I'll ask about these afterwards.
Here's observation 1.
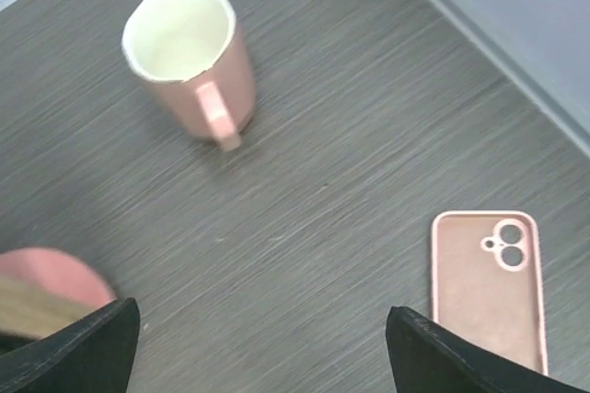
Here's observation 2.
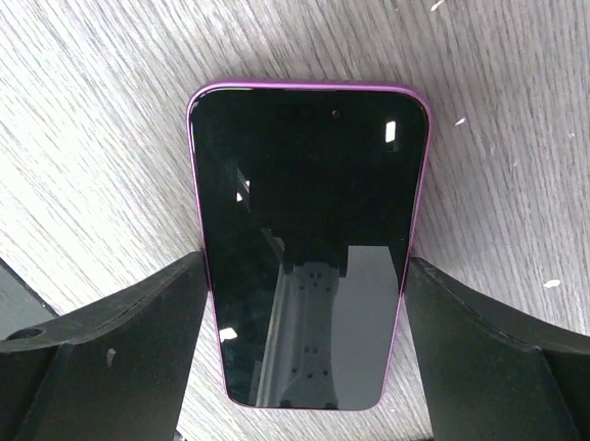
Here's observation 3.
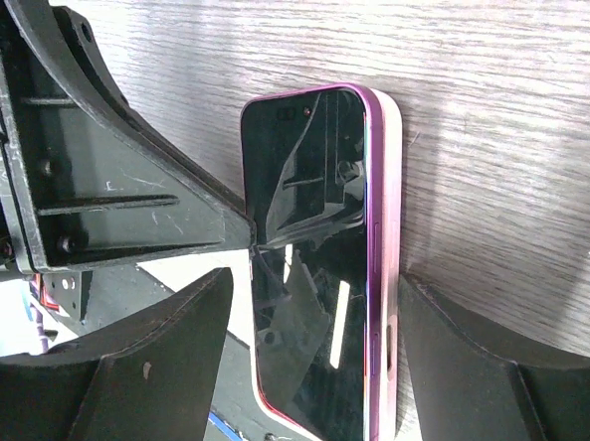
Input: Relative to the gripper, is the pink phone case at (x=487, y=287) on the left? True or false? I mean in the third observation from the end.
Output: false
